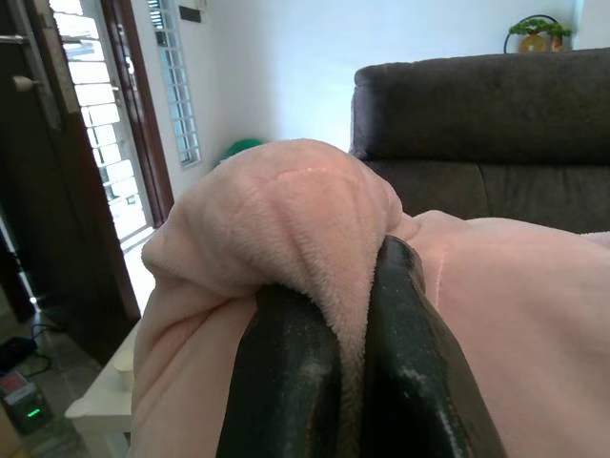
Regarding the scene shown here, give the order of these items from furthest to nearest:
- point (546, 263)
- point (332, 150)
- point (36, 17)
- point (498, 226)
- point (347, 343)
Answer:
point (36, 17)
point (498, 226)
point (546, 263)
point (332, 150)
point (347, 343)

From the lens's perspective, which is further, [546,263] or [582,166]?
[582,166]

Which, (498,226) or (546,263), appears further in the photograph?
(498,226)

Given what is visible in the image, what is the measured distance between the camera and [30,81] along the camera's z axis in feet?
2.821

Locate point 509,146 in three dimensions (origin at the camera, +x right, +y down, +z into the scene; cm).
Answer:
(41.9, -17.0, 81.2)

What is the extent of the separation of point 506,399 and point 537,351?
0.56 inches

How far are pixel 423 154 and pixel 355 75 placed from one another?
0.812 feet

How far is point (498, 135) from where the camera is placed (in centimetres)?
80.8

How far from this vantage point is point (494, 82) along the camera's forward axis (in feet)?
2.621

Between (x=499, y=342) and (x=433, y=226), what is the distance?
0.152ft

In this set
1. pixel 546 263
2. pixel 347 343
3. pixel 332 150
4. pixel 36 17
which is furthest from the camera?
pixel 36 17

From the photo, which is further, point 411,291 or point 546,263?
point 546,263

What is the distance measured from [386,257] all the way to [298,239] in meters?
0.022

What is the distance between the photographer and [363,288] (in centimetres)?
6.4

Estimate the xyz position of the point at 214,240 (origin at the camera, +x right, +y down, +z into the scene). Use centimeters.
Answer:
(-1.8, 0.3, 7.3)

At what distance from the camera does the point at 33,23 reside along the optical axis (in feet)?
2.522

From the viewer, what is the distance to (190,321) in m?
0.110

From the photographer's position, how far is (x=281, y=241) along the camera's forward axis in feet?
0.211

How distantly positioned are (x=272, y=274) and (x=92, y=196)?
3.264 feet

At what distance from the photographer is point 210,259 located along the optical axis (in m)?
0.079

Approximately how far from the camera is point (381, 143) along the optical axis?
2.848 ft

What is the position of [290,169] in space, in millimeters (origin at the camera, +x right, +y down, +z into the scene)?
(-4, -11, 72)
